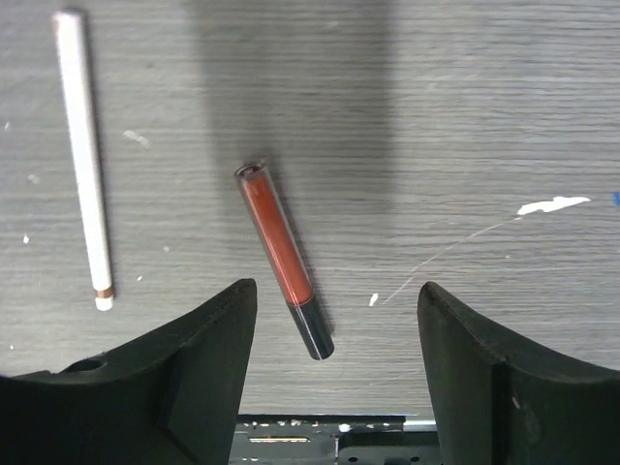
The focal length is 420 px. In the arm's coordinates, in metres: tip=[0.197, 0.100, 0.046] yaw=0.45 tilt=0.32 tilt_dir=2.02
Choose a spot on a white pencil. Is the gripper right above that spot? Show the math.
White pencil: at (69, 55)
Going straight down, the gripper lands at: (335, 232)
Gap right in the picture: about -0.089 m
Gap up in the picture: about 0.072 m
Picture right, in the arm's axes = (cos(yaw), sin(yaw)) = (cos(0.45), sin(0.45)) = (0.900, 0.435)
Picture up, in the arm's axes = (-sin(yaw), cos(yaw)) = (-0.435, 0.900)
Move = gap right * picture right + gap up * picture up = -0.089 * (0.900, 0.435) + 0.072 * (-0.435, 0.900) = (-0.111, 0.026) m
Target = tip + move = (0.197, 0.100) + (-0.111, 0.026) = (0.086, 0.126) m
Length of the move = sqrt((-0.111)^2 + 0.026^2) = 0.114 m
Lined up (within 0.02 m)? 0.114 >= 0.02, so no
